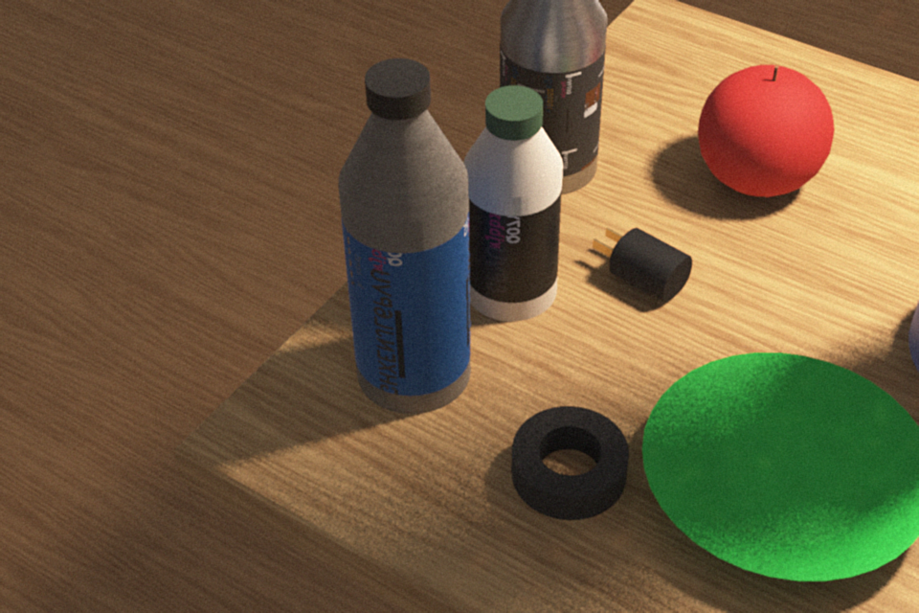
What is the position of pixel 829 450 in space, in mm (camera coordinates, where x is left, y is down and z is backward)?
(-193, 75, -739)

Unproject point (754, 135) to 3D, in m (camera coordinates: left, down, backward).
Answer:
(-0.174, -0.101, -0.836)

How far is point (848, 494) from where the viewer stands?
71.9cm

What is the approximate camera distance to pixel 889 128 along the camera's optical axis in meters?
0.934

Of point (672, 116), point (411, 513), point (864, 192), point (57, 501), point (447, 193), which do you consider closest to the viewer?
point (447, 193)

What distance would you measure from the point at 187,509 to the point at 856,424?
1293 mm

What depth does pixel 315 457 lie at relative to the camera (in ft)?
2.449

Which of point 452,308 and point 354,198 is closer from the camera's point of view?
point 354,198

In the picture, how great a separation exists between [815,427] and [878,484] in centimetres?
4.7

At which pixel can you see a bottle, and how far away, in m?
(513, 209), 0.754 m

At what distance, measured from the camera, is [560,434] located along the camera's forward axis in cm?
73.8

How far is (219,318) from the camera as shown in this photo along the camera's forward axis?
2134 mm

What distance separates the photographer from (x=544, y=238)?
77.7 cm

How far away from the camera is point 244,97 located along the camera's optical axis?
2.521 meters

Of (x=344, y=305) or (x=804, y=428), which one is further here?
(x=344, y=305)

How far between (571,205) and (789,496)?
250 mm

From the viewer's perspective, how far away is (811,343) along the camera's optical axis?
79.9 cm

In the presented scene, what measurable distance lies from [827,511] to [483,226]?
0.233m
